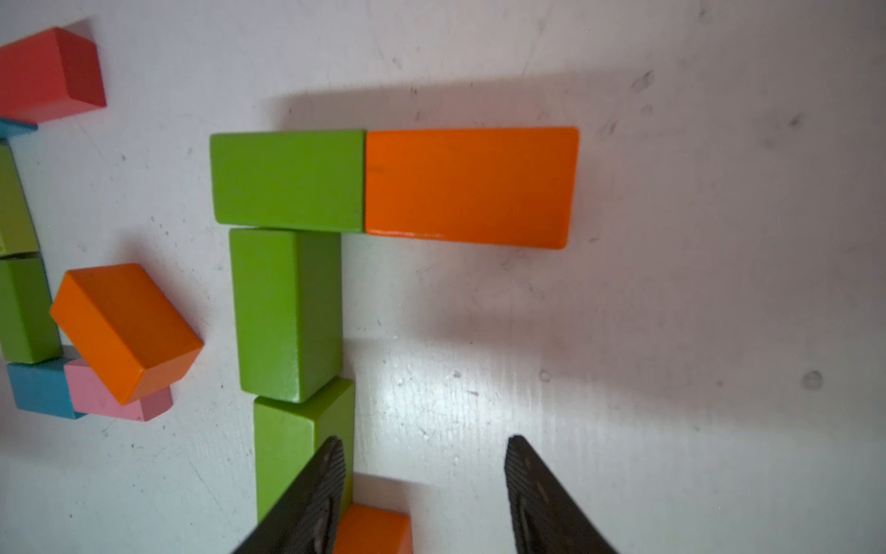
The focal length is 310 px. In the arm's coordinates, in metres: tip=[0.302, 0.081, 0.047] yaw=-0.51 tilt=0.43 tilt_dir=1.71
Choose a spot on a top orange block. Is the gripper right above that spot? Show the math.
Top orange block: at (473, 187)
Going straight down, the gripper lands at: (454, 393)
Error right in the picture ~ 0.010 m
Error up in the picture ~ 0.074 m
Picture right, in the arm's axes = (cos(yaw), sin(yaw)) = (cos(-0.51), sin(-0.51)) = (0.873, -0.488)
Picture up, in the arm's axes = (-sin(yaw), cos(yaw)) = (0.488, 0.873)
Move = error right * picture right + error up * picture up = 0.010 * (0.873, -0.488) + 0.074 * (0.488, 0.873) = (0.045, 0.060) m
Target = tip + move = (0.302, 0.081) + (0.045, 0.060) = (0.347, 0.141) m
Distance to move = sqrt(0.045**2 + 0.060**2) = 0.075 m
Lined up (within 0.02 m)? 0.075 >= 0.02, so no
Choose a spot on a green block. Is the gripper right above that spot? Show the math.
Green block: at (287, 180)
Going straight down, the gripper lands at: (454, 393)
Error right in the picture ~ -0.052 m
Error up in the picture ~ 0.079 m
Picture right, in the arm's axes = (cos(yaw), sin(yaw)) = (cos(-0.51), sin(-0.51)) = (0.873, -0.488)
Picture up, in the arm's axes = (-sin(yaw), cos(yaw)) = (0.488, 0.873)
Move = error right * picture right + error up * picture up = -0.052 * (0.873, -0.488) + 0.079 * (0.488, 0.873) = (-0.007, 0.094) m
Target = tip + move = (0.302, 0.081) + (-0.007, 0.094) = (0.295, 0.175) m
Distance to move = sqrt((-0.007)**2 + 0.094**2) = 0.094 m
Lined up (within 0.02 m)? 0.094 >= 0.02, so no
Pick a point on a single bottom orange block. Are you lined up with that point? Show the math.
Single bottom orange block: at (374, 529)
Going straight down, the gripper lands at: (454, 393)
Error right in the picture ~ -0.034 m
Error up in the picture ~ -0.062 m
Picture right, in the arm's axes = (cos(yaw), sin(yaw)) = (cos(-0.51), sin(-0.51)) = (0.873, -0.488)
Picture up, in the arm's axes = (-sin(yaw), cos(yaw)) = (0.488, 0.873)
Move = error right * picture right + error up * picture up = -0.034 * (0.873, -0.488) + (-0.062) * (0.488, 0.873) = (-0.060, -0.038) m
Target = tip + move = (0.302, 0.081) + (-0.060, -0.038) = (0.242, 0.043) m
Distance to move = sqrt((-0.060)**2 + (-0.038)**2) = 0.071 m
Lined up (within 0.02 m)? 0.071 >= 0.02, so no
